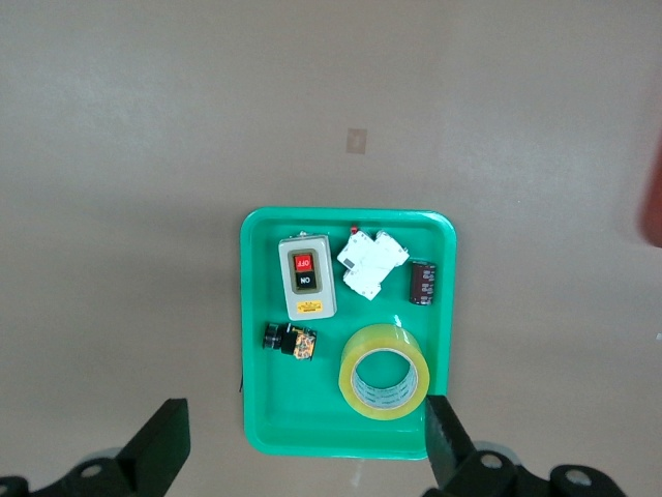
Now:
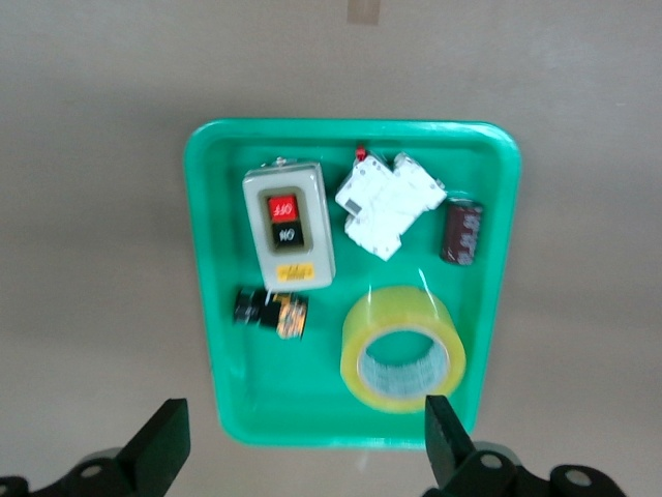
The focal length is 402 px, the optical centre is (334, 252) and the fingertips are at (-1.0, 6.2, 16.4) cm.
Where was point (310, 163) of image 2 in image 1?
[321, 235]
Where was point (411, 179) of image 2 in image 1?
[386, 246]
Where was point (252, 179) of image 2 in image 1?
[284, 244]
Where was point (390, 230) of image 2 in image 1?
[373, 279]
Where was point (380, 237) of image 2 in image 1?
[366, 284]
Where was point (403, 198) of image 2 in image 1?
[381, 257]
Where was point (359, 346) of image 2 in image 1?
[353, 362]
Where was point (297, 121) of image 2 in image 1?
[314, 209]
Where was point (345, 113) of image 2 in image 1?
[345, 205]
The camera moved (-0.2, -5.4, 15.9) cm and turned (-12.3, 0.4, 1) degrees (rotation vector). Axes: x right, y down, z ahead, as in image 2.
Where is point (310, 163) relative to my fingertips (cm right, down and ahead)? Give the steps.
Match in image 1: (321, 235)
Lens distortion: small
With the camera's turn undone = (321, 235) rotated by (12.3, -0.4, -1) degrees = (317, 147)
Shift in y = 147 - 163 = -16 px
Pixels from centre = 147 - 252 = -105 px
Depth = (focal length × move down - pixels from centre × move ahead) / shift = (402 × (-5.4) - (-105) × 15.9) / (-16) = (-2170.8 - (-1669.5)) / (-16) = -501.3 / (-16) = 31.3 cm
Right of the camera = (x - centre x) × depth / focal length = (310 - 334) × 31.3 / 402 = -1.9 cm
Down from the camera = (y - centre y) × depth / focal length = (163 - 252) × 31.3 / 402 = -6.9 cm
From the fingertips = (right, down, depth) - fingertips = (-1.9, -6.9, 31.3) - (-1.0, 6.2, 16.4) = (-0.9, -13.1, 14.9) cm
Between the fingers? no
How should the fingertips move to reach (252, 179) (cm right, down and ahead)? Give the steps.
Match in image 1: (284, 244)
Lens distortion: small
With the camera's turn undone = (284, 244) rotated by (12.3, -0.4, -1) degrees = (279, 157)
Shift in x = 279 - 252 = 27 px
Pixels from centre = 279 - 334 = -55 px
Depth = (focal length × move right - pixels from centre × move ahead) / shift = (402 × (-0.2) - (-55) × 15.9) / 27 = (-80.4 - (-874.5)) / 27 = 794.1 / 27 = 29.4 cm
Right of the camera = (x - centre x) × depth / focal length = (252 - 334) × 29.4 / 402 = -6.0 cm
Down from the camera = (y - centre y) × depth / focal length = (179 - 252) × 29.4 / 402 = -5.3 cm
From the fingertips = (right, down, depth) - fingertips = (-6.0, -5.3, 29.4) - (-1.0, 6.2, 16.4) = (-5.0, -11.5, 13.0) cm
Between the fingers? no
